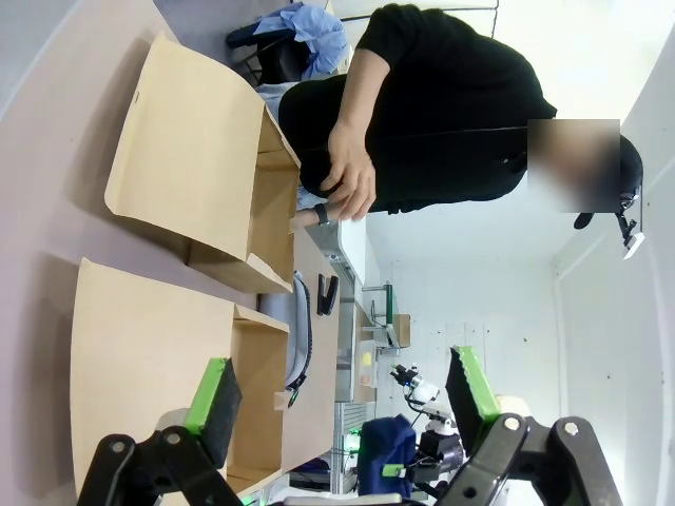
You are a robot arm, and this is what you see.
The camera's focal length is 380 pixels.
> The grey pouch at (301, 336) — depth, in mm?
Approximately 701 mm
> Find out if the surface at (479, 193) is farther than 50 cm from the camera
Yes
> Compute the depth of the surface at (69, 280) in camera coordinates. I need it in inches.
Approximately 10.9 in
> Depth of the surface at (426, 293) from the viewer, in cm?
Approximately 366.8 cm
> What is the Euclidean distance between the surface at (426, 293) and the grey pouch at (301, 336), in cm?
Approximately 311.9 cm
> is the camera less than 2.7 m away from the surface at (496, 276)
No
